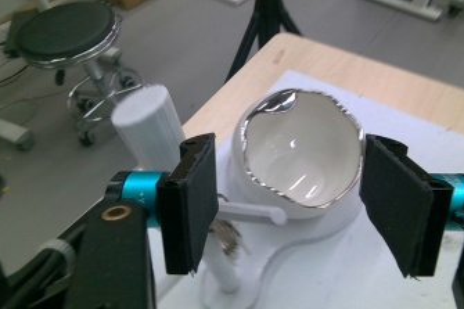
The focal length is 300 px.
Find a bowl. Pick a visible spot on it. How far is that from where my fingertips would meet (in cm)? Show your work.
Where the fingertips would meet: pixel (286, 162), depth ≈ 11.4 cm
Bowl: pixel (302, 154), depth ≈ 34.5 cm
Ahead = object depth - fingertip depth = 34.5 - 11.4 = 23.1 cm
Right of the fingertips ≈ 3.8 cm
Down from the fingertips ≈ 0.6 cm
Straight-line distance = √(ahead² + right² + down²) = √(23.1² + 3.8² + 0.6²) = 23.4 cm
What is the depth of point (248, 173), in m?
0.27
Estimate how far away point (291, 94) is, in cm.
29.4
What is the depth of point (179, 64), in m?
1.57
